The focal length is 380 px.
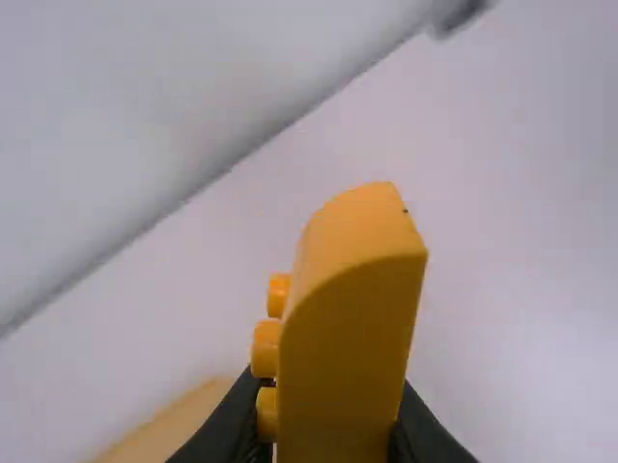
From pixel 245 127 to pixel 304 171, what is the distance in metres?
0.087

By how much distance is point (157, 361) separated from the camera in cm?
33.0

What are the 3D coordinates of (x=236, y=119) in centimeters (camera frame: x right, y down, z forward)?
(-8.2, -11.7, 37.9)

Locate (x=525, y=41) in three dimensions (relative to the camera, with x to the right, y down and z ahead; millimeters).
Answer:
(187, -173, 334)

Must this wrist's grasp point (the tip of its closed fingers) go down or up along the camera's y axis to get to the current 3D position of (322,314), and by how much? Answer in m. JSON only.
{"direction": "up", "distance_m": 0.023}

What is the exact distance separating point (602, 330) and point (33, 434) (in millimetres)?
470

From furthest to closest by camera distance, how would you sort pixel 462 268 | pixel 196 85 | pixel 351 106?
pixel 351 106 → pixel 196 85 → pixel 462 268

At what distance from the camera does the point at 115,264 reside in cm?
39.5

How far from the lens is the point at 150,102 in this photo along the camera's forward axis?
1.068 ft

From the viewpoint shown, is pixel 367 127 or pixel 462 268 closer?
pixel 462 268

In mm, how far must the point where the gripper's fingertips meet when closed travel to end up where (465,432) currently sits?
191

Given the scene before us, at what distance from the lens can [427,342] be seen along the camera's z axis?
0.865 feet

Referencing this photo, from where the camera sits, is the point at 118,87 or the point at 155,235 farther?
the point at 155,235

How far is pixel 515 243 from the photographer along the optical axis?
0.886 ft

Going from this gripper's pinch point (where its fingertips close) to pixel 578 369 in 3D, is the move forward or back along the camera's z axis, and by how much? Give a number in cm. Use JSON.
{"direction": "forward", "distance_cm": 13.4}

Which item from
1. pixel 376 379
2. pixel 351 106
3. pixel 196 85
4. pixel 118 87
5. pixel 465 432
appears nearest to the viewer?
pixel 376 379

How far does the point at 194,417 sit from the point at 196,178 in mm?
236

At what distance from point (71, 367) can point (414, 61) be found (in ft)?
1.468

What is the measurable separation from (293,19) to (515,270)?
279mm

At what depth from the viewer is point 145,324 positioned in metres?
0.351

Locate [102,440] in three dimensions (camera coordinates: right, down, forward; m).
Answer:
(-0.183, 0.175, 0.318)

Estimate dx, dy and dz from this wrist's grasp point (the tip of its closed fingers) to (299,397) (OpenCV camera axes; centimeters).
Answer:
(-0.3, -1.0, -3.7)

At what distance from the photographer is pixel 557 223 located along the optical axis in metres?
0.266

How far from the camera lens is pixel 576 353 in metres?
0.232

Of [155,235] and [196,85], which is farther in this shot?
[155,235]

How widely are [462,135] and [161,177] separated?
0.957 feet

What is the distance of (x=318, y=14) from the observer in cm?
34.1
